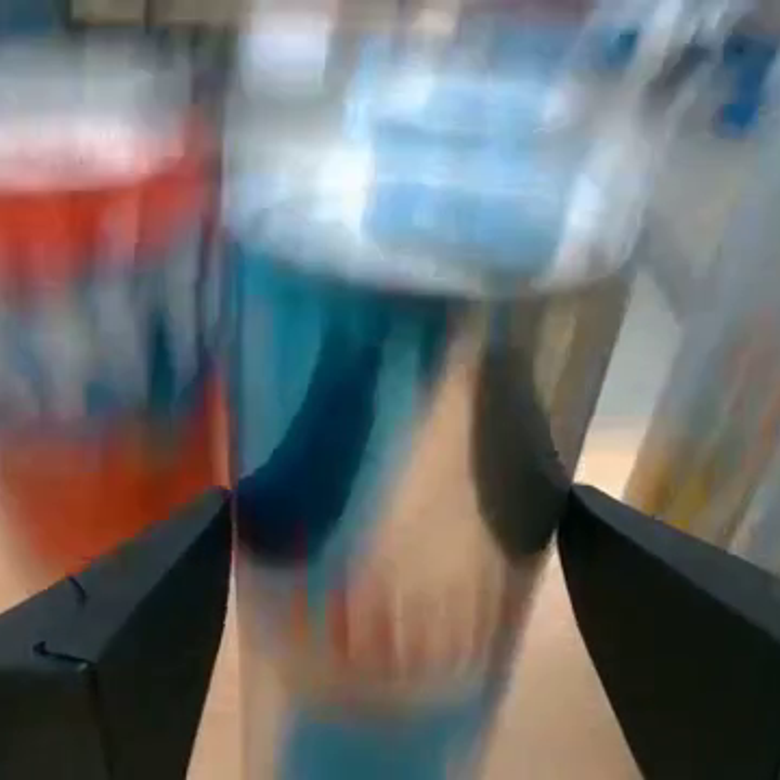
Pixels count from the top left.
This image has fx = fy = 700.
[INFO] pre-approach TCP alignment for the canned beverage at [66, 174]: 6.1 centimeters left and 4.8 centimeters up
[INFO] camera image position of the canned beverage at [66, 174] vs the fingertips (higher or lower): higher
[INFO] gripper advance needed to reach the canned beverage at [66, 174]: 4.1 centimeters
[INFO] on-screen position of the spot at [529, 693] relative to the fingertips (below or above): below
